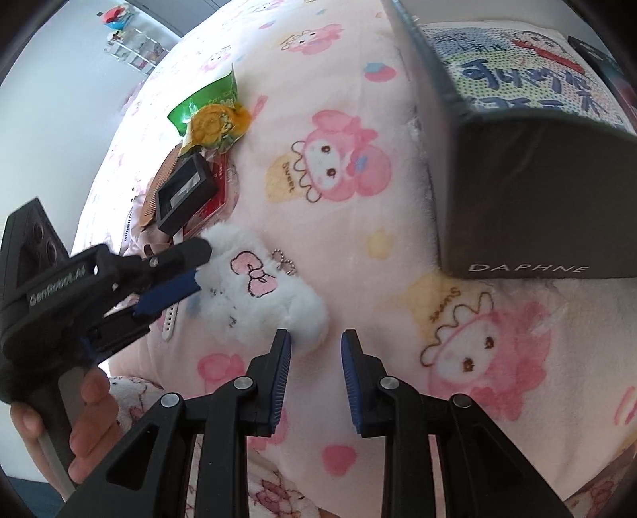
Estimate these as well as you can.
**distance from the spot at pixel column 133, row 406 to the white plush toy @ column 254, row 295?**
15.7 centimetres.

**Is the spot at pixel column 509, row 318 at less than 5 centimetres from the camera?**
No.

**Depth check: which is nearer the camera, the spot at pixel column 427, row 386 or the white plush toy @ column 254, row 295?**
The spot at pixel column 427, row 386.

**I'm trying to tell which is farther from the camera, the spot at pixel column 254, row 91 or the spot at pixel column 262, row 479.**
The spot at pixel column 254, row 91.

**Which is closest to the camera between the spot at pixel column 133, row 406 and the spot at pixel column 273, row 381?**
The spot at pixel column 273, row 381.

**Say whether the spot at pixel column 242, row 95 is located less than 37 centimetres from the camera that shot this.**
Yes.

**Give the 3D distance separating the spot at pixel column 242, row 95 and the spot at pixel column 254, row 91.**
1.9 centimetres.

